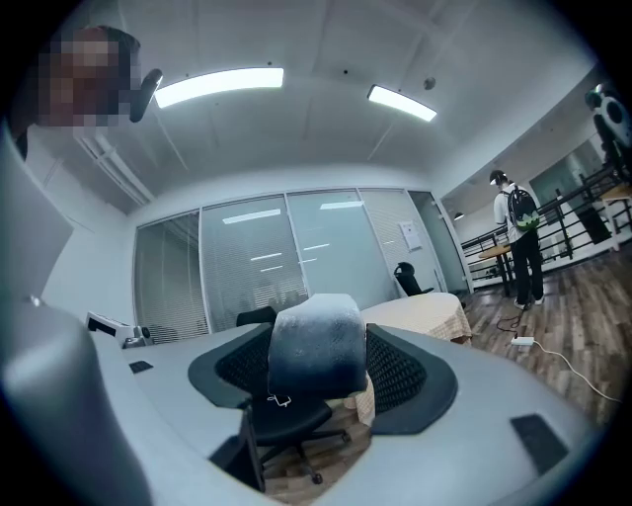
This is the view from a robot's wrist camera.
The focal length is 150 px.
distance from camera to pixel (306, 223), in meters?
1.791m.
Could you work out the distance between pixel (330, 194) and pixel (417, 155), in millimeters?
2796mm.
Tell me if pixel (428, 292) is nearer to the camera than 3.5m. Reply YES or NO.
YES.
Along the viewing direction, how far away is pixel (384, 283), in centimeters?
177.3cm.
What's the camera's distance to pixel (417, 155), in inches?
110.8in.
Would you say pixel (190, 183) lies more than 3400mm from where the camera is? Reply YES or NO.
NO.
